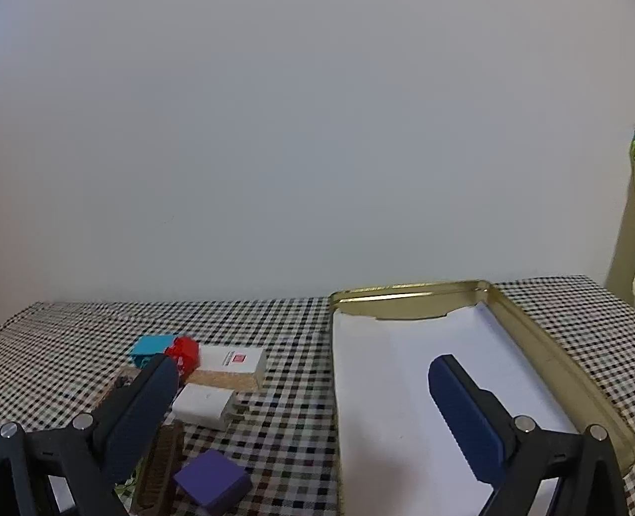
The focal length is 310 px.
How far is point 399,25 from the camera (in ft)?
1.011

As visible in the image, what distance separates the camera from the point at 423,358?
0.295 meters

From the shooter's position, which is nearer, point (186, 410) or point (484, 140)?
point (186, 410)

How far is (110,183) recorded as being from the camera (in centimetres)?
39.8

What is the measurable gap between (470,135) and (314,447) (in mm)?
408

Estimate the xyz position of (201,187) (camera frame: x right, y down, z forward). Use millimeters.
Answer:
(-161, -99, 399)

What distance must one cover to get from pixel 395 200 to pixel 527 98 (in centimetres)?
27.0

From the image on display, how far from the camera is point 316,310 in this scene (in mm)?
419

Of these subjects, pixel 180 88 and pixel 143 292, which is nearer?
pixel 180 88

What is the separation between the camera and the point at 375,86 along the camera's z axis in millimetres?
344

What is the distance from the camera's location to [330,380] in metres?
0.283

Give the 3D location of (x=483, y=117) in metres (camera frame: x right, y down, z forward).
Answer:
(0.232, -0.193, 0.348)

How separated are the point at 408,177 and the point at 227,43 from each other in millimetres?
304

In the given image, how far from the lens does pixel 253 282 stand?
0.447m

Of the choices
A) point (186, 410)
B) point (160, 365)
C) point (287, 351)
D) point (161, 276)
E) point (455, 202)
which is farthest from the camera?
point (161, 276)

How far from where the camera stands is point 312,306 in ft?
1.420

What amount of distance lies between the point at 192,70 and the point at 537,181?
20.73 inches

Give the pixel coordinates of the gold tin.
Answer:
(562,359)
